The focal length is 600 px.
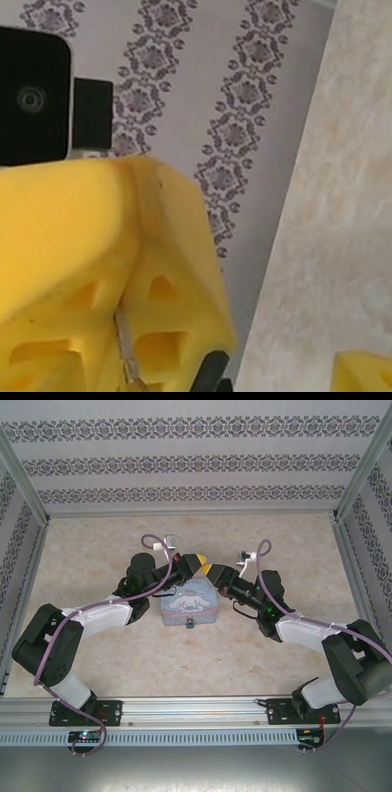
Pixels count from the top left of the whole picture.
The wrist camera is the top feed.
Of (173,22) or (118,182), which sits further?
(173,22)

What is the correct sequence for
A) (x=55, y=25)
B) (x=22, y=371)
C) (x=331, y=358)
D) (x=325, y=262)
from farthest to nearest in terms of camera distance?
(x=55, y=25) > (x=325, y=262) > (x=331, y=358) > (x=22, y=371)

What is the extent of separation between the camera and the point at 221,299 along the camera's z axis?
0.105m

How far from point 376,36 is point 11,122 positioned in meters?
0.521

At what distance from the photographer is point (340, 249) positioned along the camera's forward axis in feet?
1.806

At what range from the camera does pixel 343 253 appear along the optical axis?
541 mm

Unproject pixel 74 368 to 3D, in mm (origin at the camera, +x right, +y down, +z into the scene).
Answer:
(-18, 25, 90)

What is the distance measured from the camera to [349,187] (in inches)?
22.40

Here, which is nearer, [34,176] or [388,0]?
[34,176]

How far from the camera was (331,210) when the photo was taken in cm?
59.2

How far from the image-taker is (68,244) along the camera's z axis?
89mm

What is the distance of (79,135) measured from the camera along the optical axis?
185 mm

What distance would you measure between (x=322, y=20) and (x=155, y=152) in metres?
0.303

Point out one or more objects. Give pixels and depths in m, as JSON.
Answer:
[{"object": "small thin metal key", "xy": [126, 351], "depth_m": 0.096}]

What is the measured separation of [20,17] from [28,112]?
610 mm

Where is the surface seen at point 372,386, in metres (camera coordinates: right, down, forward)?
(0.023, 0.024, 0.079)

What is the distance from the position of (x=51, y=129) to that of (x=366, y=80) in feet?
1.592

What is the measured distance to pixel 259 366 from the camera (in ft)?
2.137
